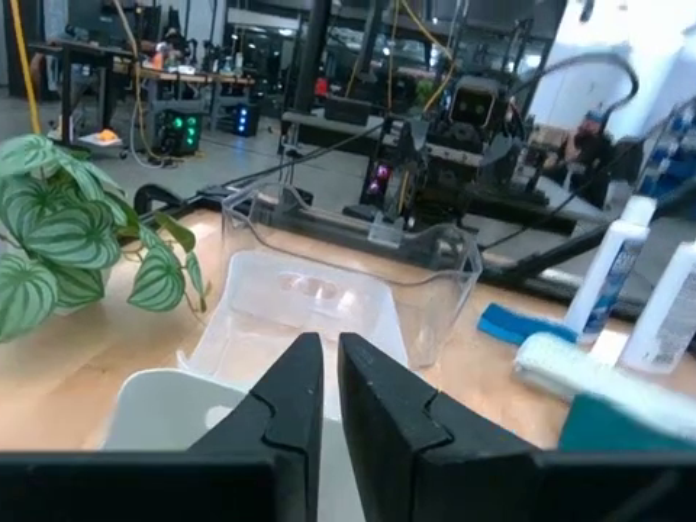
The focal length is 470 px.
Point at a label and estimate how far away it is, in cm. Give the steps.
Pixel: (622, 263)
Endpoints: (589, 336), (633, 241)
Size in the image = √((633 − 589)² + (336 − 241)²) = 105 px
Real size ≈ 12.3 cm
Distance = focal length × real size / size in the image = 470 × 12.3 / 105 = 55.1 cm
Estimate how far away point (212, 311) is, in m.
0.475
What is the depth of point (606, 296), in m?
0.552
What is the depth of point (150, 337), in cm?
41.7
